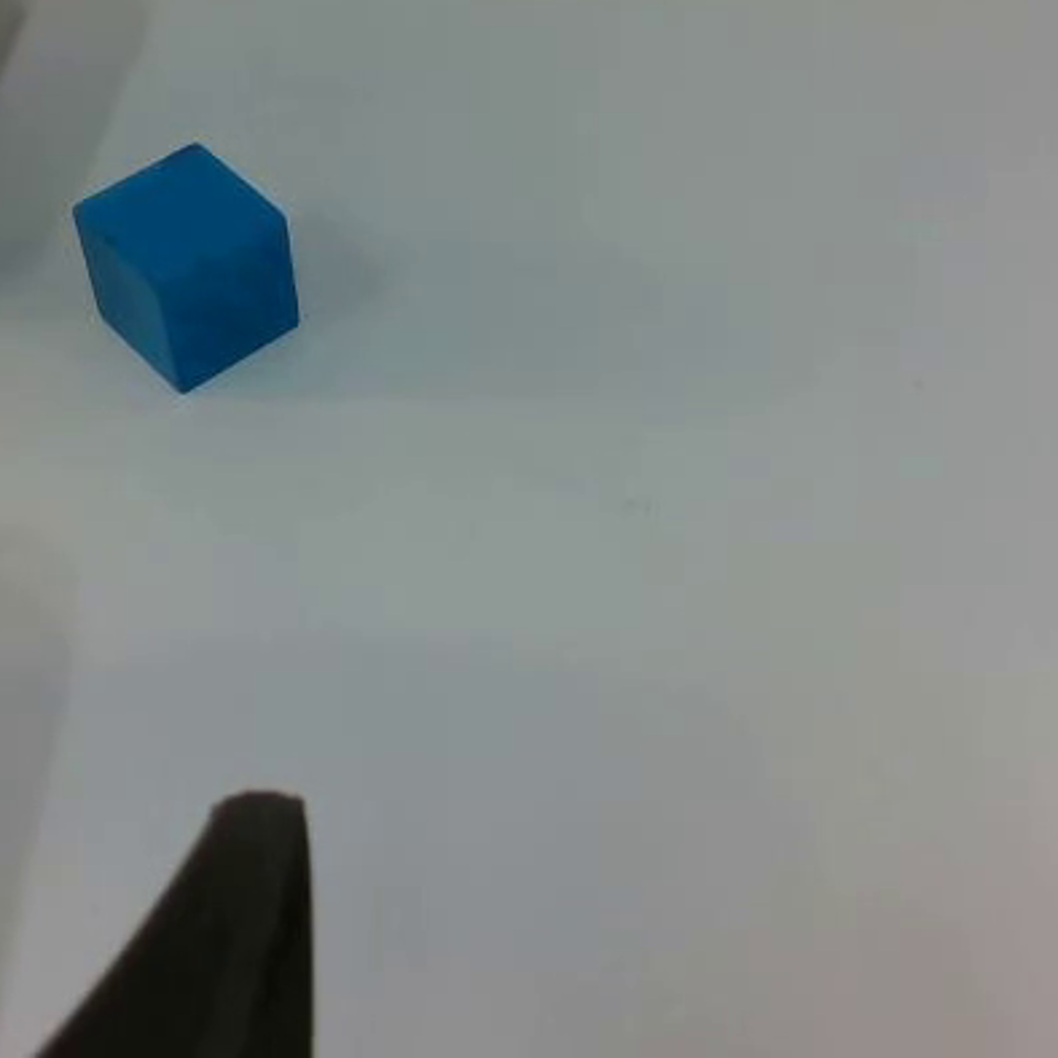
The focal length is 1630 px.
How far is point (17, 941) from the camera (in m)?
0.410
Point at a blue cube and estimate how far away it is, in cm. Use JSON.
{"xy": [183, 245], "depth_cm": 50.0}
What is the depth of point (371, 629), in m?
0.463
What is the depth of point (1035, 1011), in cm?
38.4
